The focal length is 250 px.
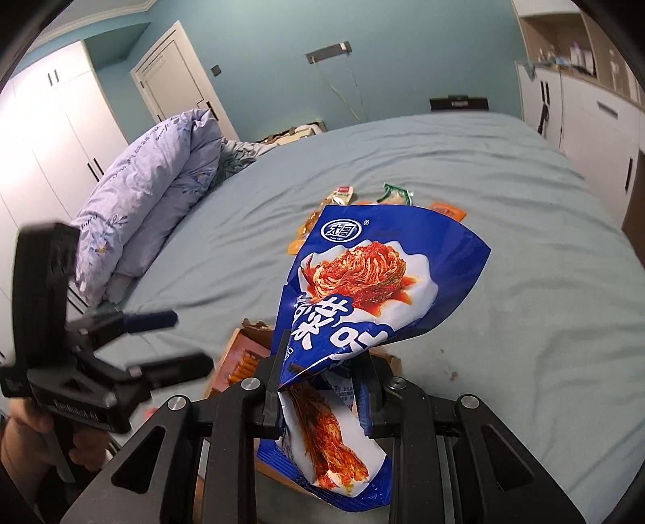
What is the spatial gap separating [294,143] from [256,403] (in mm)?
1196

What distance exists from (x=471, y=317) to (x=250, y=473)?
0.795 ft

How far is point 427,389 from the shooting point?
18.8cm

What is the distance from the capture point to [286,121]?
178.6cm

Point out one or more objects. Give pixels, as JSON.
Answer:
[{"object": "box", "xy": [233, 358]}]

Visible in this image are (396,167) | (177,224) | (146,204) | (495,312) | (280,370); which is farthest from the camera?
(177,224)

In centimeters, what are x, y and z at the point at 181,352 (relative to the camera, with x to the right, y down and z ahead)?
(-21.6, 12.6, 32.8)

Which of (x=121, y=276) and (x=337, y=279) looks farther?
(x=121, y=276)

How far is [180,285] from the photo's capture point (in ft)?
1.581

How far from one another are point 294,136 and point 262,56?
791 mm

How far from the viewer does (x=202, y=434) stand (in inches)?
2.41

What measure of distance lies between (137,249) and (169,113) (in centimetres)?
213.9

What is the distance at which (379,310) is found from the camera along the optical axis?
3.25 inches

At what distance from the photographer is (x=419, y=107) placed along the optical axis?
4.663ft

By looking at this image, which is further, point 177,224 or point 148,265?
point 177,224

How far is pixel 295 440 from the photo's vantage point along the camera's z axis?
7.4 cm

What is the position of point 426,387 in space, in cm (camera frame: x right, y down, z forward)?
(9.0, 10.3, 19.0)

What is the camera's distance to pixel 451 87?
1233 millimetres
